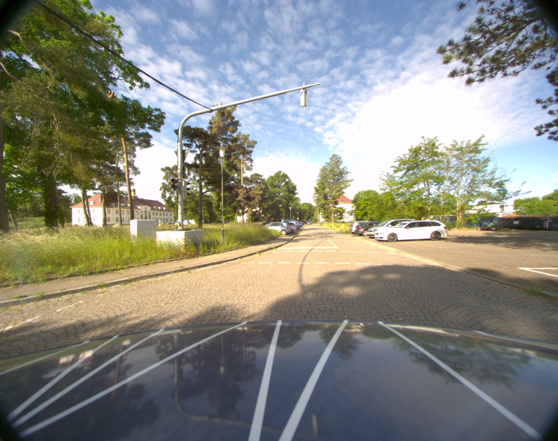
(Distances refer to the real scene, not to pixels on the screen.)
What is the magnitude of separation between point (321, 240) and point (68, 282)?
46.6 ft

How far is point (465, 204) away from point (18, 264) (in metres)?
31.7

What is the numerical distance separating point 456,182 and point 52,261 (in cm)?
3041

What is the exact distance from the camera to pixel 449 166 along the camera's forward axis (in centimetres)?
2094

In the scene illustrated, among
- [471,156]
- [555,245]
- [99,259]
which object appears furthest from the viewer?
[471,156]

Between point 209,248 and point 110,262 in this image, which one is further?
point 209,248

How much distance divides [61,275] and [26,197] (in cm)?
1211

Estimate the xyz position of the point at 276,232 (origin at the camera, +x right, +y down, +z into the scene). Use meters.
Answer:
(-0.32, 0.90, 18.73)

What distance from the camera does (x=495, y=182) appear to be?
19.1 m

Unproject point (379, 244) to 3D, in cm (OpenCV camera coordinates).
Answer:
(685, 152, 1353)

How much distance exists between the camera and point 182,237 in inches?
326

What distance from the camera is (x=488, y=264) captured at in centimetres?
697

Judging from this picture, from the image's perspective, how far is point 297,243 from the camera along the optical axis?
591 inches

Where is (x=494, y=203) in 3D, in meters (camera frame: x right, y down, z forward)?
(22.63, -2.03, 20.69)

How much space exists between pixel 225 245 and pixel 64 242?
584 cm

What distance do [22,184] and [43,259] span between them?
1325cm

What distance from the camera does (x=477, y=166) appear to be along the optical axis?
18978mm

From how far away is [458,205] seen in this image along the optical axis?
2220cm

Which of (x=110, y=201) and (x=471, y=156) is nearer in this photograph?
(x=471, y=156)

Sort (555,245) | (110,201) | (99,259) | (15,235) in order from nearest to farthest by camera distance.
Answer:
(99,259) → (15,235) → (555,245) → (110,201)

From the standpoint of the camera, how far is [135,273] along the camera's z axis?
6432 mm

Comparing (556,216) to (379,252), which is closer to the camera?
(379,252)

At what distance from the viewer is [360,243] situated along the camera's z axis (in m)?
14.4
